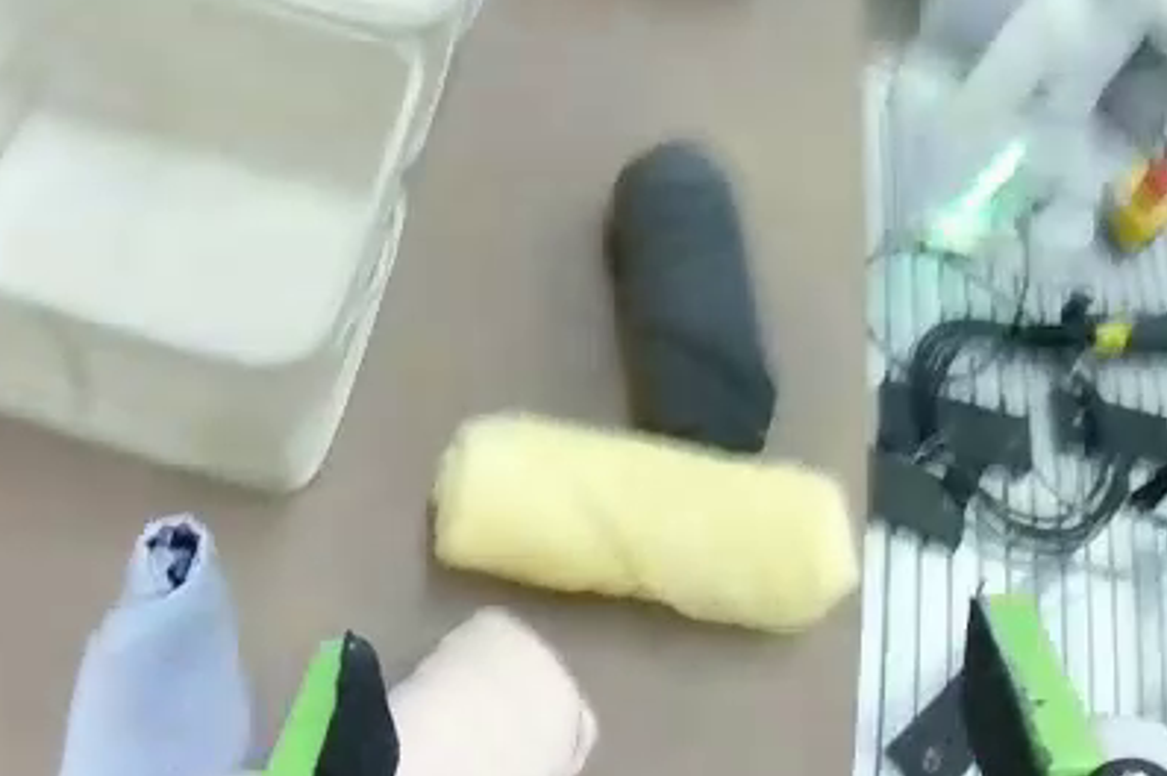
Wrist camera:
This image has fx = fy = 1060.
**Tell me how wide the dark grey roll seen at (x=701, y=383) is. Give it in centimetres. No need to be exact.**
9

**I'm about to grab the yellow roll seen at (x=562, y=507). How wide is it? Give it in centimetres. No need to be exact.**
8

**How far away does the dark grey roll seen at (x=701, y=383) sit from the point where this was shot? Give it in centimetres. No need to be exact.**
60

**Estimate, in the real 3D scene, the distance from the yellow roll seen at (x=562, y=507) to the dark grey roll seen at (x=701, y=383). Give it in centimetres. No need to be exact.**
12

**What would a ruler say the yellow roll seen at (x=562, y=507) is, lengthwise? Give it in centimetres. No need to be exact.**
23

